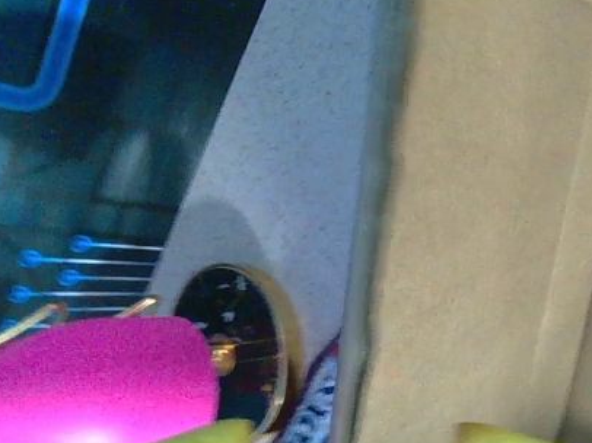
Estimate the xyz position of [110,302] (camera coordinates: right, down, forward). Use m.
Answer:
(-0.184, 0.081, 0.579)

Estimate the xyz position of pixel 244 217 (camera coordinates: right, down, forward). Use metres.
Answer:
(-0.044, -0.003, 0.504)

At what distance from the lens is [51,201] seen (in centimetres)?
48.7

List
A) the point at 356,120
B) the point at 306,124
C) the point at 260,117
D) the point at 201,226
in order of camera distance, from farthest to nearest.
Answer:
the point at 201,226
the point at 260,117
the point at 306,124
the point at 356,120

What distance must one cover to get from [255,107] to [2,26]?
194 mm

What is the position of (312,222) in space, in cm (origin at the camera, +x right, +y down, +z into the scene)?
(1.4, 0.1, 44.8)

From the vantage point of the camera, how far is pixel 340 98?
0.438m

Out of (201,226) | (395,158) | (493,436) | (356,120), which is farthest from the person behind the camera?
(201,226)

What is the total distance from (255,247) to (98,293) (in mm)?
180

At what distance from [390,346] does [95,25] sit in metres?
0.380

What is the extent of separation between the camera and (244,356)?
0.463 metres

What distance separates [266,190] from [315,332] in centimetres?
13.0

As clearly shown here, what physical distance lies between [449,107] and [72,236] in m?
0.446

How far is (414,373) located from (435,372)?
0.012 meters

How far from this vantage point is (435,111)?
0.133 metres

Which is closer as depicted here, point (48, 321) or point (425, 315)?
point (425, 315)

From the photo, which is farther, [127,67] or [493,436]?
[127,67]

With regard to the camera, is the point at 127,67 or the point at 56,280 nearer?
the point at 127,67

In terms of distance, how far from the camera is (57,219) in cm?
49.8

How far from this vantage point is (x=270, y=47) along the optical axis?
496mm

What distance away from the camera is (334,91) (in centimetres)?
44.2

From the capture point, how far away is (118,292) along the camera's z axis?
57.9 cm

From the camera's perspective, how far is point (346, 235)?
1.389ft
